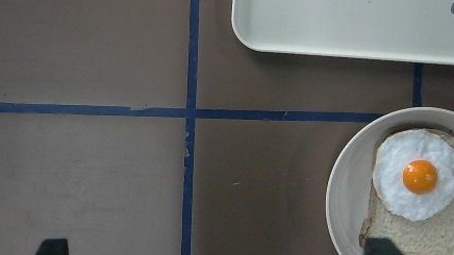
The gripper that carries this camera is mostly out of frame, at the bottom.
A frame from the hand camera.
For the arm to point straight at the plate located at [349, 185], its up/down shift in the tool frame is 9 cm down.
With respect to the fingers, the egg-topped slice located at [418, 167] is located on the right.
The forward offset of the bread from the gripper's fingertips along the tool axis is 32 cm.
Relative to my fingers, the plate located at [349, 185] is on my right.
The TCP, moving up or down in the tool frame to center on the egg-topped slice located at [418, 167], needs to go 7 cm down.
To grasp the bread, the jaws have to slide right.
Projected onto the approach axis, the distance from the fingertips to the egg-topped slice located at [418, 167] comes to 32 cm.
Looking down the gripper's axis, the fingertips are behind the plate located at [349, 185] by 34 cm.
